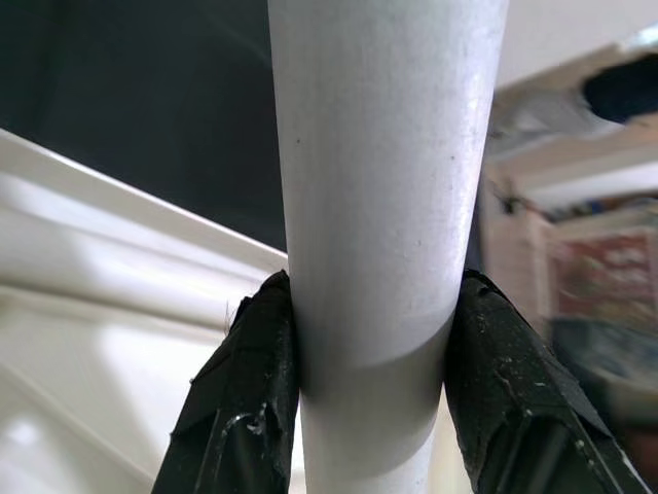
**Question:** Okay, the leg at [386, 206] versus the point at [186, 156]: which one's closer to the camera?
**Answer:** For the leg at [386, 206] versus the point at [186, 156], closer to the camera is the leg at [386, 206].

**Question:** Report the depth value at the point at [22, 207].
**Answer:** The camera is separated from the point at [22, 207] by 164 mm.

**Question:** Depth estimate for the point at [355, 230], please.
**Answer:** The estimated depth of the point at [355, 230] from the camera is 65 mm.

